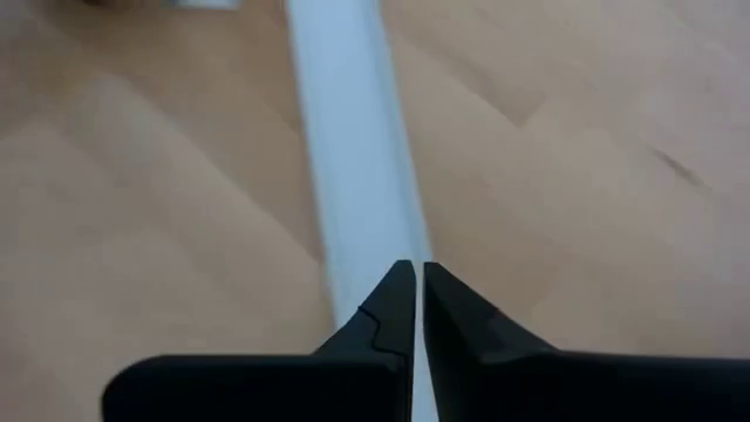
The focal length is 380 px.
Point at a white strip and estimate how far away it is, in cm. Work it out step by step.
Position in the image: (373, 229)
Edge pixels: (320, 217), (418, 201)
Size in the image = √((418 − 320)² + (217 − 201)²) = 99 px
Real size ≈ 5.4 cm
Depth = focal length × real size / size in the image = 380 × 5.4 / 99 = 20.7 cm
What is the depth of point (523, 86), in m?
0.227
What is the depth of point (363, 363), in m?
0.036
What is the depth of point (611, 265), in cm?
20.6
